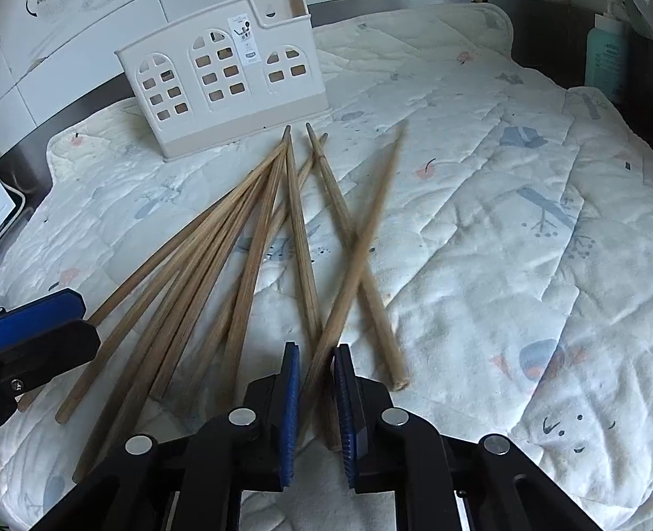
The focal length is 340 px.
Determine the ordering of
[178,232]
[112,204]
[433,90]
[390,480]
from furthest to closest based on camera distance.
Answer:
[433,90] → [112,204] → [178,232] → [390,480]

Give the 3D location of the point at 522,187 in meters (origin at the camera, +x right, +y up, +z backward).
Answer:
(0.123, 0.049, -0.181)

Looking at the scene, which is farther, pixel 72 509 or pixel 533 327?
pixel 533 327

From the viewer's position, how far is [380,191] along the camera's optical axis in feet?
0.66

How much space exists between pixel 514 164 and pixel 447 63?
0.28 meters

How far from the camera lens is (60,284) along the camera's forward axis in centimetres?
21.9

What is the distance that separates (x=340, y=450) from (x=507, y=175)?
190mm

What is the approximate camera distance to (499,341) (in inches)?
4.80

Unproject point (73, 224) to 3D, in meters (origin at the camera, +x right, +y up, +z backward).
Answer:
(-0.277, 0.047, -0.291)

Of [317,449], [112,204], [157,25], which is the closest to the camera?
[317,449]

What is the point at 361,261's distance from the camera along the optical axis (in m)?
0.16

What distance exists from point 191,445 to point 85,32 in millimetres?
600

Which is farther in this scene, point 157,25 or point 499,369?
point 157,25

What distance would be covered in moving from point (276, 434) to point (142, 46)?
0.34 metres

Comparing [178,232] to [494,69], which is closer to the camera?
[178,232]

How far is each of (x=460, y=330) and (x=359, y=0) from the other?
1.493 ft

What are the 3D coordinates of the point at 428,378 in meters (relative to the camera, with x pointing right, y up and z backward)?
(0.039, -0.043, -0.120)

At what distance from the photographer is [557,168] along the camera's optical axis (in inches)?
7.42

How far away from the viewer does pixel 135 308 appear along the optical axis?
17.8cm

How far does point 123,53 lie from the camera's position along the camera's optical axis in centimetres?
23.5

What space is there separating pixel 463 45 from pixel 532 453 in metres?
0.50

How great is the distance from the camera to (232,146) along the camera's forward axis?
12.14 inches

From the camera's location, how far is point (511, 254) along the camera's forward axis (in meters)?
0.15
